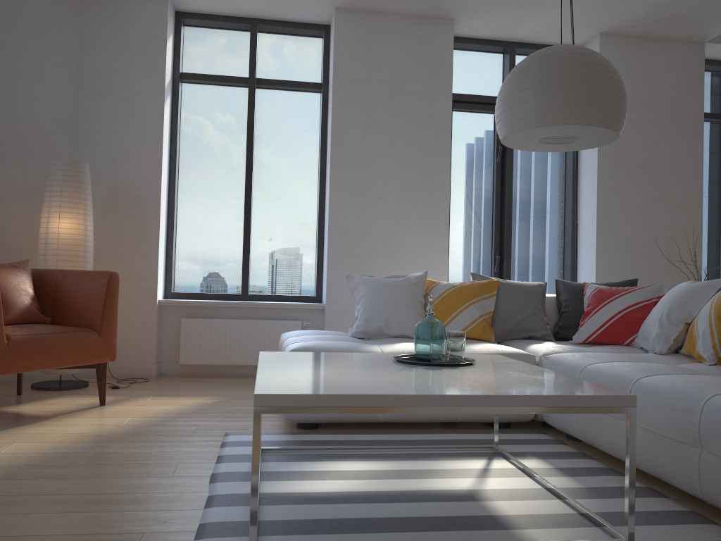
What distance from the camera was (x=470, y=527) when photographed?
1908mm

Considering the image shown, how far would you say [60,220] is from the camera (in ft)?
13.7

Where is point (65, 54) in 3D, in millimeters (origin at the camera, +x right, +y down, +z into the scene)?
(-2209, -1618, 4680)

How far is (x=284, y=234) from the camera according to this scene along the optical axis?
5412 millimetres

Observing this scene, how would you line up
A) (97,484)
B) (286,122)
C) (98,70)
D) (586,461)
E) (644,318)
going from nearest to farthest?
(97,484) < (586,461) < (644,318) < (98,70) < (286,122)

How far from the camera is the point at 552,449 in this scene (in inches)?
114

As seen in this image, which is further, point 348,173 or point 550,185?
point 550,185

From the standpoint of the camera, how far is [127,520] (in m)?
1.91

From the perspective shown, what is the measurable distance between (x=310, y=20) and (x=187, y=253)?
2.24 m

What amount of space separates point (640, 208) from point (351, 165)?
8.34ft

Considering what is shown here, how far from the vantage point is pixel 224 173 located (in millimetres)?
5351

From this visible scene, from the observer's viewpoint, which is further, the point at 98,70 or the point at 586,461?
the point at 98,70

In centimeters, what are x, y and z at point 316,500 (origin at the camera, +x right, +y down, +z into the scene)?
(-15, 77, 210)

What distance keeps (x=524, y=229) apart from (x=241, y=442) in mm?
3723

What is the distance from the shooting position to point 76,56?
187 inches

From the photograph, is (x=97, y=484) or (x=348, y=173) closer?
(x=97, y=484)

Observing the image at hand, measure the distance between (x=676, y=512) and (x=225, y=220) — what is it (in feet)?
13.5

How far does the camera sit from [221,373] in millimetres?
4984

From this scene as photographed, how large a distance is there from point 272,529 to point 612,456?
173 centimetres

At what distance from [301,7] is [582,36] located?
2.47 metres

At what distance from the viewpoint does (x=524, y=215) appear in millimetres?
5741

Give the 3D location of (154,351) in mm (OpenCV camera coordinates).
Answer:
(-1578, 618, 4783)

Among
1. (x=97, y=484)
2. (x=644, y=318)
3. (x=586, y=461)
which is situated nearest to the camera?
(x=97, y=484)
